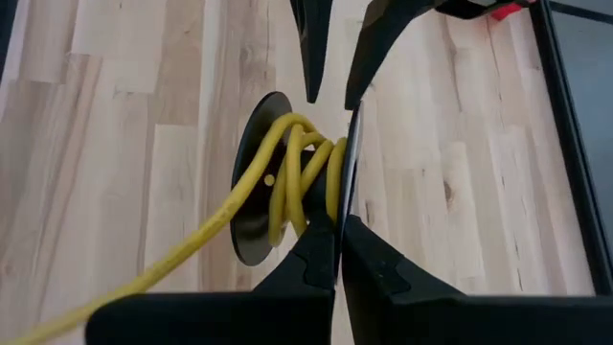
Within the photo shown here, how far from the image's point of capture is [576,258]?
43.9 cm

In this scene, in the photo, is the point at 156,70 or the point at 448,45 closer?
the point at 156,70

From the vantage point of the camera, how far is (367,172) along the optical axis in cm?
38.4

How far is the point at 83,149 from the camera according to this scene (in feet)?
1.012

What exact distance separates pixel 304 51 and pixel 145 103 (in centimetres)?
23.6

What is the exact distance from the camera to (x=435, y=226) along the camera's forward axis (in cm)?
39.2

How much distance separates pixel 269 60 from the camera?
1.263 feet

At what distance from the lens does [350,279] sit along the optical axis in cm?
8.5

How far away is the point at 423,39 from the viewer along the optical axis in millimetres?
459

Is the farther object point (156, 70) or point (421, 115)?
point (421, 115)

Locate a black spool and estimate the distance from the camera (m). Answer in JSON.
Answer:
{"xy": [251, 207], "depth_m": 0.121}

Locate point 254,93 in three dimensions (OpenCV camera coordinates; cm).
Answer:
(-6.3, -9.6, 37.0)

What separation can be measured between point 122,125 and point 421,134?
361 mm

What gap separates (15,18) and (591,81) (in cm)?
240.4

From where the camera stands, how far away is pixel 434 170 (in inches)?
16.17

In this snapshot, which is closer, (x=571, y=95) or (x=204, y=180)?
(x=204, y=180)

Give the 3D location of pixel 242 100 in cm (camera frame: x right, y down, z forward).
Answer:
(-7.6, -8.7, 36.4)

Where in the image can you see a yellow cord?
(291, 177)

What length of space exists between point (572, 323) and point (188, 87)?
0.374 meters
